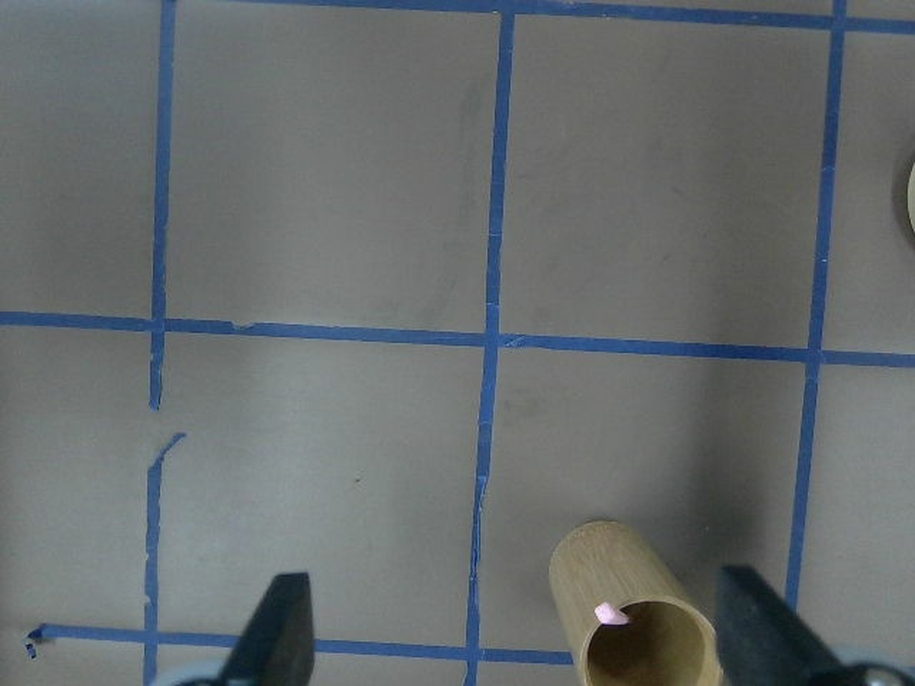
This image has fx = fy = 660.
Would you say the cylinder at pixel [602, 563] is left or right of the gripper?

right

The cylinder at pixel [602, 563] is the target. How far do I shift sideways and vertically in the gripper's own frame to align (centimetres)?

right: 7.8, down: 11.1

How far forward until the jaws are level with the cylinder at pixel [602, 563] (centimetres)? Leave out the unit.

25.2

